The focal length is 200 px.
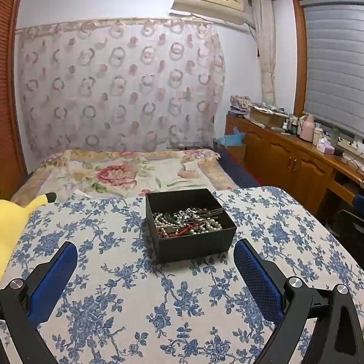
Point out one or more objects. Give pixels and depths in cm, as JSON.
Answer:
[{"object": "floral cover", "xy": [125, 171], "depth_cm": 119.1}, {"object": "blue floral cloth", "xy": [125, 320], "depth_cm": 19.5}, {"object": "black open box", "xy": [198, 244], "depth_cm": 28.9}]

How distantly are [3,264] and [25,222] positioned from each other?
166 mm

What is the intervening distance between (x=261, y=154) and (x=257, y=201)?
1472mm

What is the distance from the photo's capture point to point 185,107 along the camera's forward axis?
2.109m

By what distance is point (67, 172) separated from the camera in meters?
1.059

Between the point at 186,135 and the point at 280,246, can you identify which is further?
the point at 186,135

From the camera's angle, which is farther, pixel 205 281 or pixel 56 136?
pixel 56 136

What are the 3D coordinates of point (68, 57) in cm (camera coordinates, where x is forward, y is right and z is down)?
(145.6, -110.7, -130.7)

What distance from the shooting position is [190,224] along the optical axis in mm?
355

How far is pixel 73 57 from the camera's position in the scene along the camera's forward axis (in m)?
1.474

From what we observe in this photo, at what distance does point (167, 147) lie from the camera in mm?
2282

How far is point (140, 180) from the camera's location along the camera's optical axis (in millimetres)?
1107

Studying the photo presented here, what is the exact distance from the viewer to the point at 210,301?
23.4 centimetres

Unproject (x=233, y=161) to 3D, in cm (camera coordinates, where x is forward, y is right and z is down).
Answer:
(145.1, 39.5, -15.3)

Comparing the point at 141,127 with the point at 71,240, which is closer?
the point at 71,240

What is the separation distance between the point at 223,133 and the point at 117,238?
7.552 ft

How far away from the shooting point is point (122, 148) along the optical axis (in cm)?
211.3

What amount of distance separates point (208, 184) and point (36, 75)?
202.7 cm
